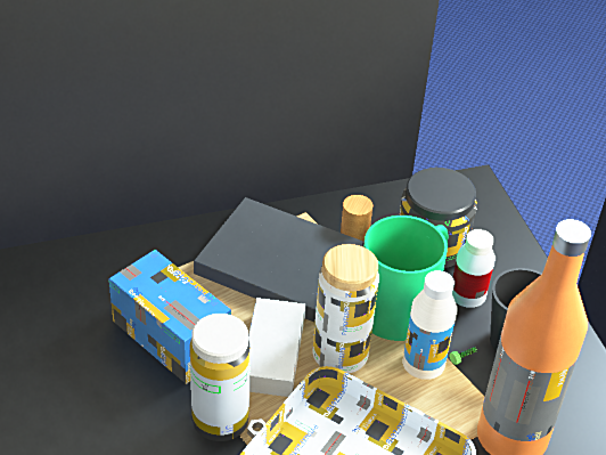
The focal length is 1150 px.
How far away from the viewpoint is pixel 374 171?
6.055 ft

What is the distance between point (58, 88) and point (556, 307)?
79.6cm

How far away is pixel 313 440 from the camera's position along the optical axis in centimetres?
120.6

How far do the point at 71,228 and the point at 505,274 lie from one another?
73.1 cm

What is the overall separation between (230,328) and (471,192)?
38.8cm

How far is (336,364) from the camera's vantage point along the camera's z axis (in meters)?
1.259

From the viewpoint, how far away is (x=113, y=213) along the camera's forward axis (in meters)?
1.739

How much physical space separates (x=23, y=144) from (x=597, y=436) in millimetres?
866

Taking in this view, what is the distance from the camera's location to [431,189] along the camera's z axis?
1.367 meters

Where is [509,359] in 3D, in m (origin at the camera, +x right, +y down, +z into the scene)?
(0.200, 0.128, 1.112)

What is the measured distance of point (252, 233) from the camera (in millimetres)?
1401

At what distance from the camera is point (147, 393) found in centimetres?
124.5

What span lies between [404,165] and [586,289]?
0.343 m

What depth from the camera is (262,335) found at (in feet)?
4.180

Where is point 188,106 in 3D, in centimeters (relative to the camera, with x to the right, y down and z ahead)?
(-16.4, -17.3, 164.4)

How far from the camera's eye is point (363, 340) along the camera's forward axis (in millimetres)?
1244

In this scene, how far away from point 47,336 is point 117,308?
0.089 metres

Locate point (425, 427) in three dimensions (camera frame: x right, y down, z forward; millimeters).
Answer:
(130, 211, 1211)
